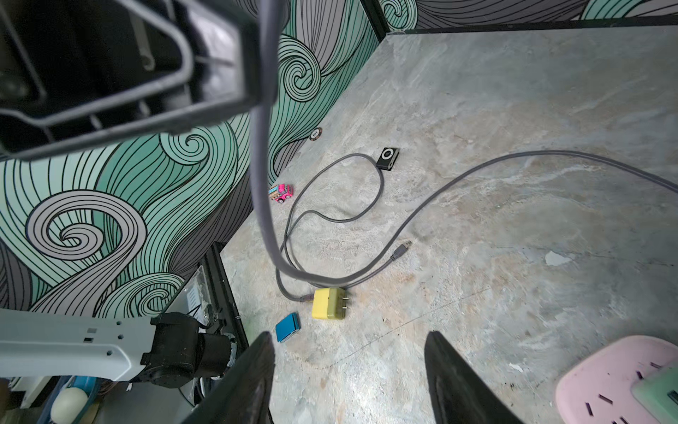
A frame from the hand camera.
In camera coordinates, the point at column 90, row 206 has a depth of 19.0 in.
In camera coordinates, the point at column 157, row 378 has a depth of 13.2 in.
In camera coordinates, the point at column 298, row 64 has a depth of 23.0 in.
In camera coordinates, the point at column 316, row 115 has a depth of 26.1 in.
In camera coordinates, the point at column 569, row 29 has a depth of 14.7 in.
